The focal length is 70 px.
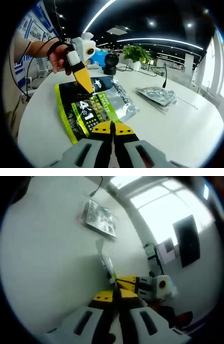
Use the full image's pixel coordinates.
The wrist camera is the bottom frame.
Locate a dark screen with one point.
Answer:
(187, 240)

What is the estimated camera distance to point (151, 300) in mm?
184

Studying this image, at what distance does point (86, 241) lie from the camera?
16.4cm

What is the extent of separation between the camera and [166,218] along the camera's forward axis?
40.39 inches

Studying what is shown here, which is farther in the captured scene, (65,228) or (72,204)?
(72,204)

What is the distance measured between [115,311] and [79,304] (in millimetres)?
94

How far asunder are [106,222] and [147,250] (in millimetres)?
1094

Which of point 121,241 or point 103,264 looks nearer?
point 103,264

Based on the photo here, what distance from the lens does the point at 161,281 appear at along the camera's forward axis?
0.602 feet

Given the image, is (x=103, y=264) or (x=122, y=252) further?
(x=122, y=252)

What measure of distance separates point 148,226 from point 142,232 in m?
0.180

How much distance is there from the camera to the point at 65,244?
0.117 meters

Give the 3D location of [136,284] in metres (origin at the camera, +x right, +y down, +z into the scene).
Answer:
(0.065, 0.080, 0.198)

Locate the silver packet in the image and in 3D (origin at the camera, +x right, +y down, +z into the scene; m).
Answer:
(99,218), at (-0.050, -0.136, 0.230)

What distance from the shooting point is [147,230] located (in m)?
1.283

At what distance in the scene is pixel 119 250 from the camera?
0.928 feet

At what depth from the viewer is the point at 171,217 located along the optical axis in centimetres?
95.7

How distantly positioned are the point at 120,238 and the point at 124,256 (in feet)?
0.322

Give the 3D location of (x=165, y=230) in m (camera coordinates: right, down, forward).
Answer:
(0.944, -0.486, 1.064)
